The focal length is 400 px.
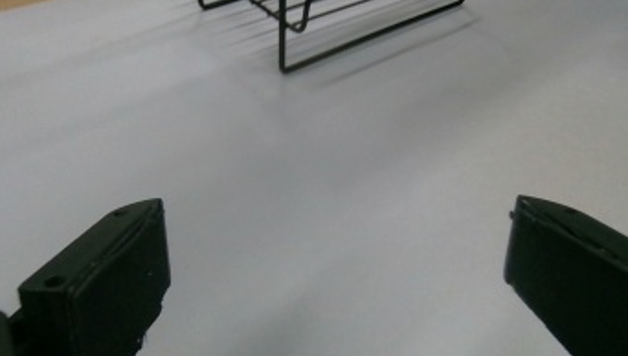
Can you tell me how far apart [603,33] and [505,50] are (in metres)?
0.099

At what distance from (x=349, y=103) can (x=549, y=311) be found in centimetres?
18.4

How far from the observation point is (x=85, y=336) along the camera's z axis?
6.0 cm

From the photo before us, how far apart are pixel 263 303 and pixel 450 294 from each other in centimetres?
7.9

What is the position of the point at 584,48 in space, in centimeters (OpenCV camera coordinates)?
(20.8, -9.9, 31.9)

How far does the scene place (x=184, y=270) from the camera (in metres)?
0.165

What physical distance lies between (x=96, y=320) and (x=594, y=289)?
3.39 inches

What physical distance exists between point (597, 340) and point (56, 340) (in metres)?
0.091

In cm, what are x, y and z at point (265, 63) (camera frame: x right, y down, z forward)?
(-3.4, -7.8, 27.2)

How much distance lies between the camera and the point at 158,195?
19.0cm

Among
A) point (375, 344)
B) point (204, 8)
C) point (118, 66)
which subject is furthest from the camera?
point (204, 8)

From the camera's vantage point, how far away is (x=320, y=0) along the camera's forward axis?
0.340 m

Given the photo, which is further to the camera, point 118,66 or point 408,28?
point 408,28

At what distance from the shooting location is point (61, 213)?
17.8cm

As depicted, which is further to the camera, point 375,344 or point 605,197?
point 605,197

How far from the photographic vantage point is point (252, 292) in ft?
0.528

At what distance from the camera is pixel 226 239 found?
0.580 feet

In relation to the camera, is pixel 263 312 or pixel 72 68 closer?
pixel 263 312

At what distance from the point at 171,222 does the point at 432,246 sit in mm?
120

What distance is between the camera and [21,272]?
0.515 ft

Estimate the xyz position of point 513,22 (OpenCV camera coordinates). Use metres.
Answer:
(0.163, -0.127, 0.338)

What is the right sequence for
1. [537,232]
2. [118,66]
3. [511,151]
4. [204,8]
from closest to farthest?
[537,232]
[511,151]
[118,66]
[204,8]

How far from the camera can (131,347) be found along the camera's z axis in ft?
0.240
